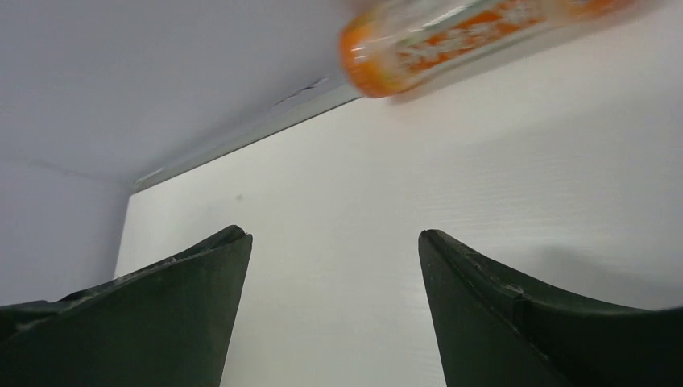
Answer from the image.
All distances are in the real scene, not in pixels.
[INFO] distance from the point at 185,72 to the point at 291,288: 0.252 m
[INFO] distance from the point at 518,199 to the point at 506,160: 0.027 m
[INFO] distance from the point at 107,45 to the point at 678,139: 0.436 m
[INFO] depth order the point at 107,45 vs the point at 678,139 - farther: The point at 107,45
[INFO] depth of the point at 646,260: 0.162 m
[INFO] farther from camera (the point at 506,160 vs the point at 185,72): The point at 185,72
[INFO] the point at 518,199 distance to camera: 0.209 m
